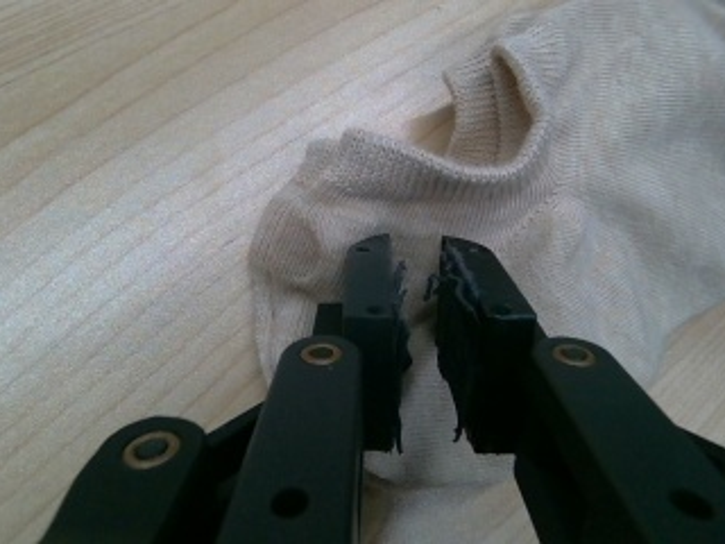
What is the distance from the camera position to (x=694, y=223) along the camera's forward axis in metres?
0.116

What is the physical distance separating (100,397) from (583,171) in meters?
0.110

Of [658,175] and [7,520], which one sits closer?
[7,520]

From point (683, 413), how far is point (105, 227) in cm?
14.6

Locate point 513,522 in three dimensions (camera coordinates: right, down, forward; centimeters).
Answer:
(3.0, 5.0, 9.6)

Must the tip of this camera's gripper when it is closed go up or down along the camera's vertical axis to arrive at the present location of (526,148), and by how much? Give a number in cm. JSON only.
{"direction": "up", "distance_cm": 3.1}

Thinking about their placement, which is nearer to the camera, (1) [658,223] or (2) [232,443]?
(2) [232,443]

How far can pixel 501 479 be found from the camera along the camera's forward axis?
0.094m

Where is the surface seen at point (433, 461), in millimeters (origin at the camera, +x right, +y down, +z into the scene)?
(13, 35, 92)

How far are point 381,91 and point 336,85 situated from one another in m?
0.012

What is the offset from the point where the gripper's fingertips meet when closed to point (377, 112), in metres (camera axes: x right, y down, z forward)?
(-0.008, -0.046, 0.009)

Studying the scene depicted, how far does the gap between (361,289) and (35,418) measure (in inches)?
2.65

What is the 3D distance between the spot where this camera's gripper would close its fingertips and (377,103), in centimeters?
5.0

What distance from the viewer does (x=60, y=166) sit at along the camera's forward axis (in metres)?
0.102

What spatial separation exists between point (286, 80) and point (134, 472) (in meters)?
0.093

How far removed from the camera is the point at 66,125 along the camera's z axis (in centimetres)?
10.4

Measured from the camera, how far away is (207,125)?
0.365ft

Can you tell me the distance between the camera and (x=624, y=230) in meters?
0.112

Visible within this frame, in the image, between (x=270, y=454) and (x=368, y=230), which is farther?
(x=368, y=230)

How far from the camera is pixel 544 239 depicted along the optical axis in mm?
101

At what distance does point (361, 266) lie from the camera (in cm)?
8.6

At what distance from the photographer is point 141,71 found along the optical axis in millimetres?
110

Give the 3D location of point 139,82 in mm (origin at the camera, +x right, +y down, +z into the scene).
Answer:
(-50, -42, 110)

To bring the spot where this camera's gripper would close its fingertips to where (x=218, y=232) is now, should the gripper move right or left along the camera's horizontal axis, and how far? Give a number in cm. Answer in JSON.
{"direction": "left", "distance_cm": 4.3}

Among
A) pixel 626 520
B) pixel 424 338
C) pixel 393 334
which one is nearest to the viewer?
pixel 626 520

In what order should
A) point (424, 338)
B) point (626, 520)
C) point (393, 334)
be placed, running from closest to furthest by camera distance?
1. point (626, 520)
2. point (393, 334)
3. point (424, 338)

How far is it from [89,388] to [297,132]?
0.070m
